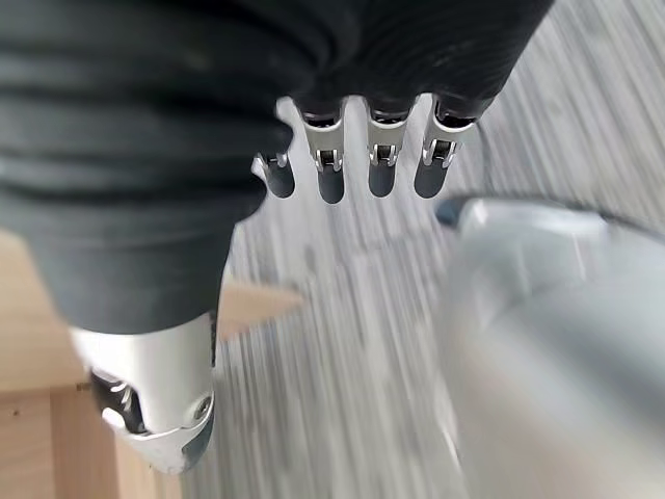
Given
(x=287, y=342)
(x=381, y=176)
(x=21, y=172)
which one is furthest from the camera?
(x=287, y=342)

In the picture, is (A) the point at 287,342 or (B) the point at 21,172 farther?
(A) the point at 287,342

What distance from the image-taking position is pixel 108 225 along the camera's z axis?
42mm

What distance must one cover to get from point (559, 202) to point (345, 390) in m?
0.491

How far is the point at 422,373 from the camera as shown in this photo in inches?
23.04

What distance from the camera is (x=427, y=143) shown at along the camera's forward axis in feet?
0.479

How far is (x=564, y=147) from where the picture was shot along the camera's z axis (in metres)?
0.542

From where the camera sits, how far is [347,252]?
2.210 ft

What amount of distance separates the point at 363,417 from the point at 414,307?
0.229 m

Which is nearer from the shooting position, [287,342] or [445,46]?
[445,46]

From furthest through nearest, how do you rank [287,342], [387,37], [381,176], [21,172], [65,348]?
[287,342] → [65,348] → [381,176] → [387,37] → [21,172]

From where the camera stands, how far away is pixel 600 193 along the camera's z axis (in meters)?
0.514

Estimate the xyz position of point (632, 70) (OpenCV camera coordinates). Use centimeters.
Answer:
(50.0, -31.1, 51.8)

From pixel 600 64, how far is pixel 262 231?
2.240 ft

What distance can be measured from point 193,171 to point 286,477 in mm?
767

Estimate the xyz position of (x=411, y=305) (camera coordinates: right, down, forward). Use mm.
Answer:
(172, 74, 607)

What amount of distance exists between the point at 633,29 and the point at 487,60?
0.738m

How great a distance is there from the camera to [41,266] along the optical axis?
4.6 cm

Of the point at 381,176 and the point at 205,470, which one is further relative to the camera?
the point at 205,470

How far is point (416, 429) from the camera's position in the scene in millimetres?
582

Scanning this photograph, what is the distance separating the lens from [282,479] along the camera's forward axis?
2.207 feet

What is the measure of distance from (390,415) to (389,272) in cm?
26.1

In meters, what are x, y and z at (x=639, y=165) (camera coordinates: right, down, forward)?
(0.488, -0.151, 0.499)
